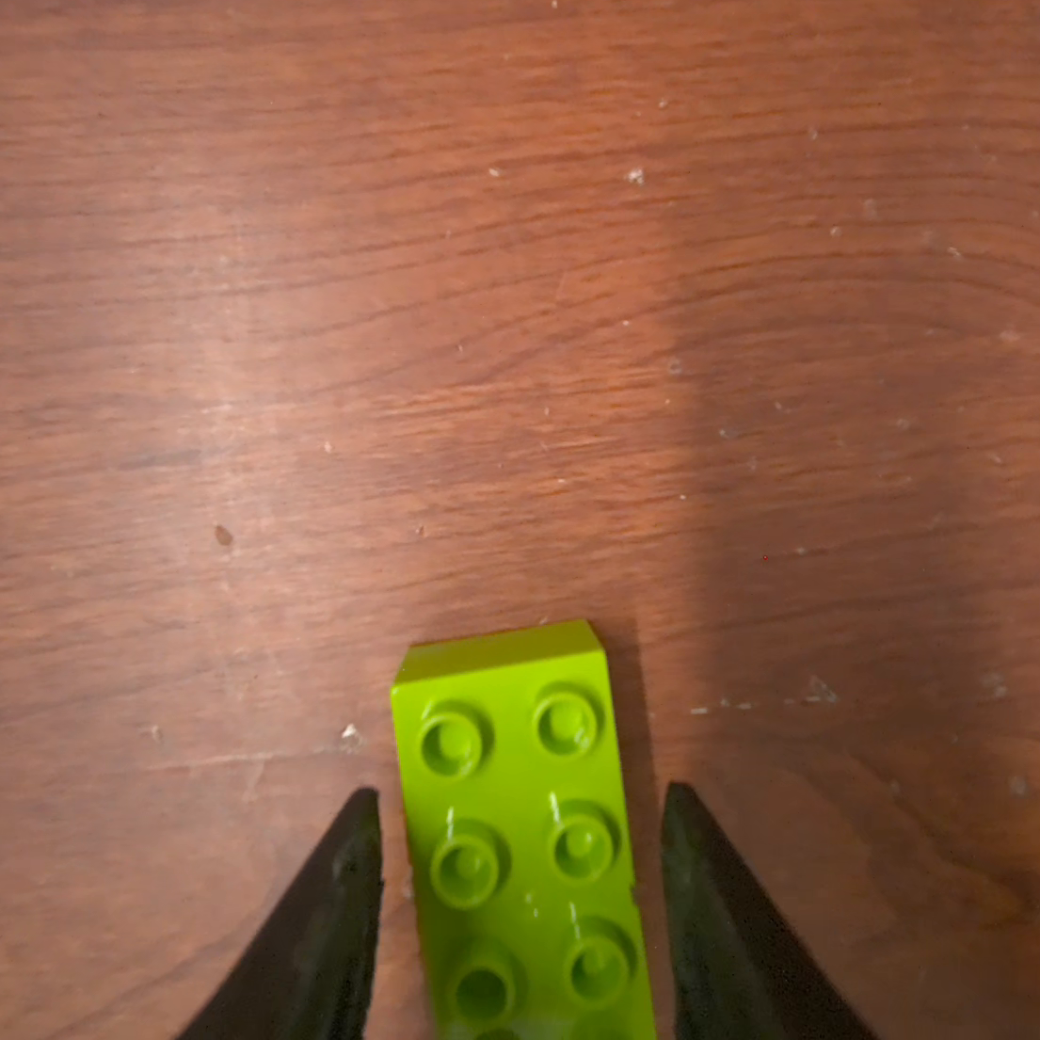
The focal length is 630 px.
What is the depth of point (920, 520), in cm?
10.9
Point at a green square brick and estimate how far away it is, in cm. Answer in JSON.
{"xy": [504, 704], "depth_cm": 9.2}
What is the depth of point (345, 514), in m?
0.104
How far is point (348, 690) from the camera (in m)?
0.104
